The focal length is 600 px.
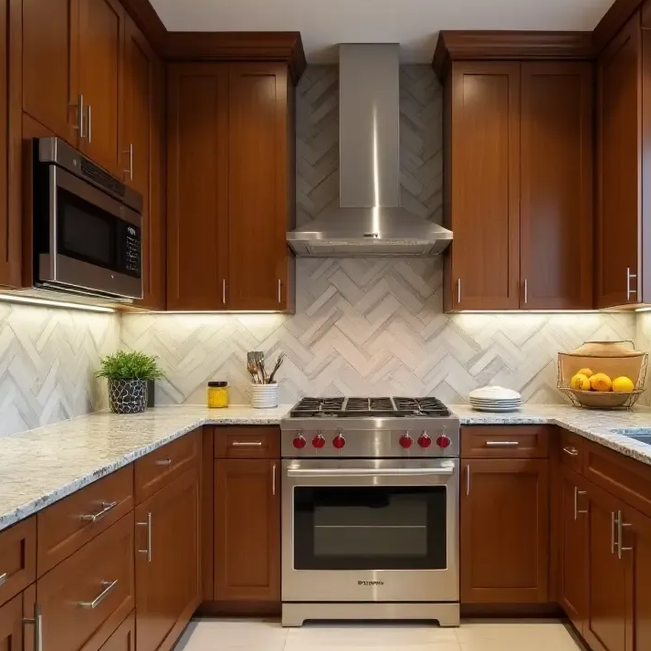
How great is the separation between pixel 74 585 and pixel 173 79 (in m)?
2.51

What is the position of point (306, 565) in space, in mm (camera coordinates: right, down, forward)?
(-83, 1083, 2681)

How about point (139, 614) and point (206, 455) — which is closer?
point (139, 614)

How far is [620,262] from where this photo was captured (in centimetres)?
268

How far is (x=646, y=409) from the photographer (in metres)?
2.88

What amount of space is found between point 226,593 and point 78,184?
1829 millimetres

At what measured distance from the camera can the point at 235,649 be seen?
2.47 metres

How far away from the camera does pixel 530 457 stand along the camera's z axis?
2658mm

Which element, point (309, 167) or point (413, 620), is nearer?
point (413, 620)

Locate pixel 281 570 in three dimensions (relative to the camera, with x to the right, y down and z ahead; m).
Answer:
(-0.19, 1.11, 2.70)

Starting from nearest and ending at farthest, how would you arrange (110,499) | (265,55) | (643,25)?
(110,499), (643,25), (265,55)

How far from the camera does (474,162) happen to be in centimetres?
306

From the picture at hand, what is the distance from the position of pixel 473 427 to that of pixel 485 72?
1781 millimetres

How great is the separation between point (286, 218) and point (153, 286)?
28.5 inches

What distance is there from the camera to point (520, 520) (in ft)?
8.71

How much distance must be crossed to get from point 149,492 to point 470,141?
2.23 metres

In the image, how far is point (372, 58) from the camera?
3.19m

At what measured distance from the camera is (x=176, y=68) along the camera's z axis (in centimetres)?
319

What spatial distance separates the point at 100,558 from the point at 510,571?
5.95 feet

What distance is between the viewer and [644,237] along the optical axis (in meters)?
2.53

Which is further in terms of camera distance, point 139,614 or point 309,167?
point 309,167

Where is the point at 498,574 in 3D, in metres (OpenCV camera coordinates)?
(0.79, 1.14, 2.65)

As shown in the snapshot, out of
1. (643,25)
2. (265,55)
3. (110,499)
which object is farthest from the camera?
(265,55)
